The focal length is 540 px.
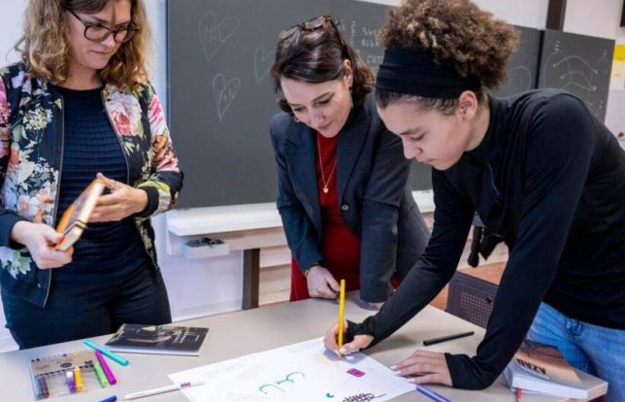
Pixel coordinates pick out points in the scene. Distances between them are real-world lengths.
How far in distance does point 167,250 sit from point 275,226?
0.58 metres

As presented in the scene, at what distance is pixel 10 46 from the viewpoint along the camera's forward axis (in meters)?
2.39

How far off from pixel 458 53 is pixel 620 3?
4704 mm

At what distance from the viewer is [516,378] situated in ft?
3.27

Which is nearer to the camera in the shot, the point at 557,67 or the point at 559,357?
the point at 559,357

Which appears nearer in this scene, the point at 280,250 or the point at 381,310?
the point at 381,310

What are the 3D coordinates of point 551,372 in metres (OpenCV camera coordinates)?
(0.46, 0.33, 1.04)

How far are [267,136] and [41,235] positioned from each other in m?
1.91

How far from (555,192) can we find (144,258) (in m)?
0.98

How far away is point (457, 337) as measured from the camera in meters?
1.24

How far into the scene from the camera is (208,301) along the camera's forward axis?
3.09 meters

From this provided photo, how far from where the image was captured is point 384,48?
0.96 m

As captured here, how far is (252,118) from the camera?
9.39 ft

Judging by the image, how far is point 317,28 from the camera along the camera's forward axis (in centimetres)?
129

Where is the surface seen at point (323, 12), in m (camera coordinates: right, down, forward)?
(0.06, -1.05, 3.00)

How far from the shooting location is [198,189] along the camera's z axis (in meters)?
2.75

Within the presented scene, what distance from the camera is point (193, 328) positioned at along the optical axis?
1.23m

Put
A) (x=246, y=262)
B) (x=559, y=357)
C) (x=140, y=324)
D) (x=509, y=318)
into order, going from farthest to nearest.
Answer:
(x=246, y=262) → (x=140, y=324) → (x=559, y=357) → (x=509, y=318)

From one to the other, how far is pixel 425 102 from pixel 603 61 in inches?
163

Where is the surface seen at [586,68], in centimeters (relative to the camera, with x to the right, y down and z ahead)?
(215, -104, 421)

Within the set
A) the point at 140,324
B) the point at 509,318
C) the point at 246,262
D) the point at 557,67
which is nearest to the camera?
the point at 509,318

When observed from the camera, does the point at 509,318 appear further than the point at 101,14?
No

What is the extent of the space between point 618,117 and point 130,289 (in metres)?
4.73
